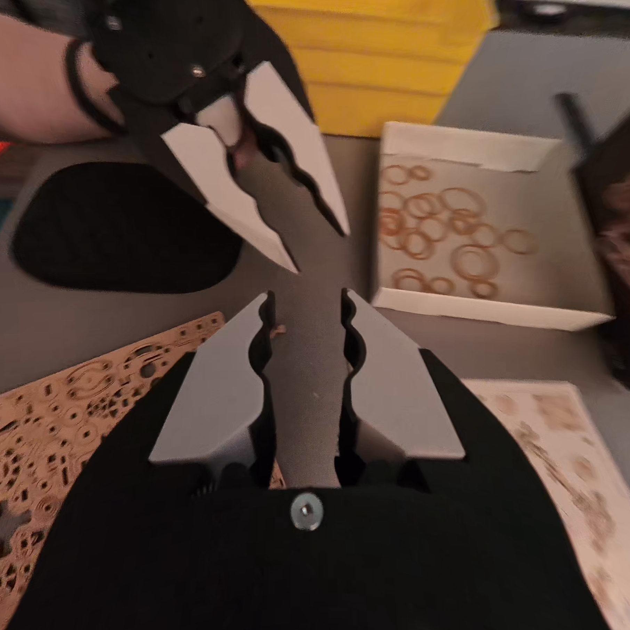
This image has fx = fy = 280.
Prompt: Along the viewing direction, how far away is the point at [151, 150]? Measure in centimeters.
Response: ~15.0 centimeters

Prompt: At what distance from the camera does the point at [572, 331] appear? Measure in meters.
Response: ~0.238 meters

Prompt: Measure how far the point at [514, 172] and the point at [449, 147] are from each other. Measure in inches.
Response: ~3.1 inches

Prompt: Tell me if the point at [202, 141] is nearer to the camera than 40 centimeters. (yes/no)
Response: yes

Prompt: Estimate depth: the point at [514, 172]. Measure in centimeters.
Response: ~30.2 centimeters

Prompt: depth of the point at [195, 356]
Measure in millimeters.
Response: ~91 millimeters

